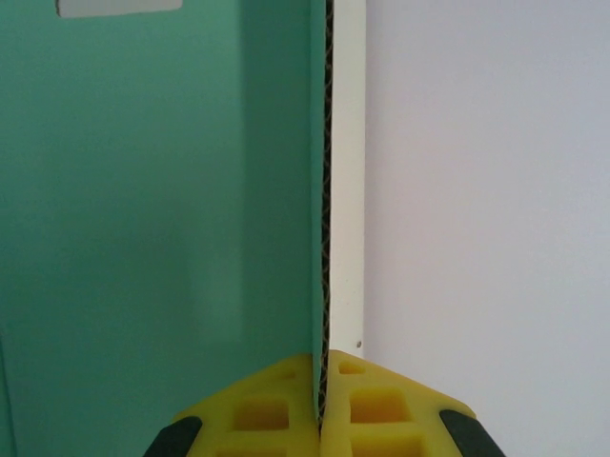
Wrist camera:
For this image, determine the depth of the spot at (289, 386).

7.4 cm.

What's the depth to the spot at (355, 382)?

7.4 cm.

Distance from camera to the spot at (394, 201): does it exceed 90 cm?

Nope.

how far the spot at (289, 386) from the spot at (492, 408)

40.5 cm.

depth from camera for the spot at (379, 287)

43.0 cm.

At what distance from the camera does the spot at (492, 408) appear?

38.9 cm.

